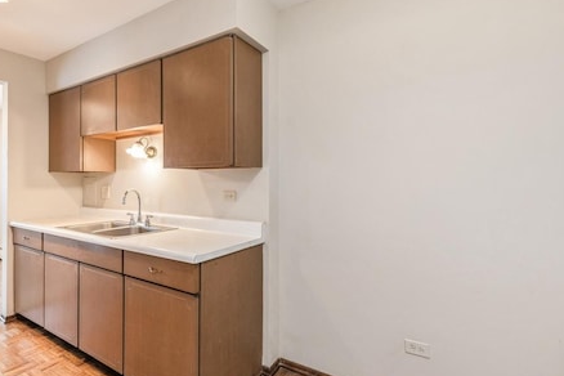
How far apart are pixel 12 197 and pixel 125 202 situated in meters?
1.00

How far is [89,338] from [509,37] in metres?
2.97

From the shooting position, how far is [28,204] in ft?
9.48

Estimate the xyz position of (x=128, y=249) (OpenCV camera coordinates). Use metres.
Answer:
(-0.92, 0.36, 1.89)

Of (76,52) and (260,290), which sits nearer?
(260,290)

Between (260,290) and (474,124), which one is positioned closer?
(474,124)

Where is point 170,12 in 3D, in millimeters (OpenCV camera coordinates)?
(-745, -1166, 2086)

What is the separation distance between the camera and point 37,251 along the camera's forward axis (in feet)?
8.32

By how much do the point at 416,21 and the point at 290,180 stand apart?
1.16 meters

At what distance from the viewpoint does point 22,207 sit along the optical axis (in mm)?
2843

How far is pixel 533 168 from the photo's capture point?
164cm

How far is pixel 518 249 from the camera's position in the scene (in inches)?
66.5

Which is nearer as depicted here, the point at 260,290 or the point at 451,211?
the point at 451,211

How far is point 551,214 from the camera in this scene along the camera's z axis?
163 centimetres

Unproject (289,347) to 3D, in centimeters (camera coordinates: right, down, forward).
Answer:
(3, 106, 230)

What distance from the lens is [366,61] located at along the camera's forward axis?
1.98m

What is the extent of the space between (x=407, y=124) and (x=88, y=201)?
3.11 meters

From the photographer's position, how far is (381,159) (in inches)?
77.3

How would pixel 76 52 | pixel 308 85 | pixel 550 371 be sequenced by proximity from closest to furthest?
pixel 550 371 → pixel 308 85 → pixel 76 52

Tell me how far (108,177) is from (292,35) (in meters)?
2.19

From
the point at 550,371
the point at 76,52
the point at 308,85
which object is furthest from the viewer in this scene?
the point at 76,52

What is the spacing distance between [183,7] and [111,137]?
1452 millimetres

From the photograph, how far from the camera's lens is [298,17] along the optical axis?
2193 mm
